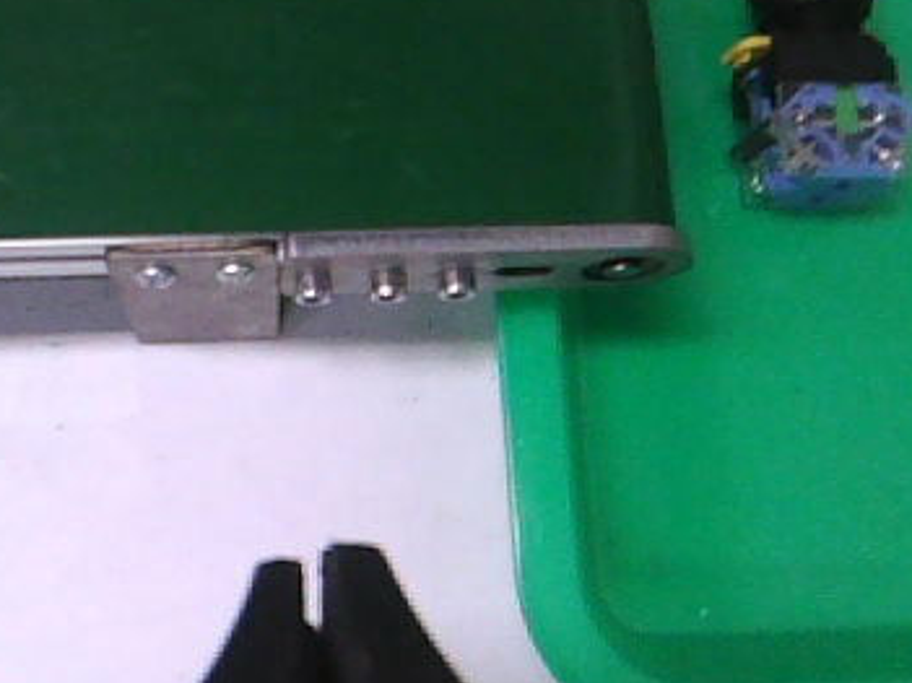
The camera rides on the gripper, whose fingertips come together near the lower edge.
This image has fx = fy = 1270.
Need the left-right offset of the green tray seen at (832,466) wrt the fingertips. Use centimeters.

Estimate: 11.8 centimeters to the right.

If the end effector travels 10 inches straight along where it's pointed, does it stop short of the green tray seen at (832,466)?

no

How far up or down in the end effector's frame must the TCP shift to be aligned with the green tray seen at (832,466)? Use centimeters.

Go 6.7 centimeters down.

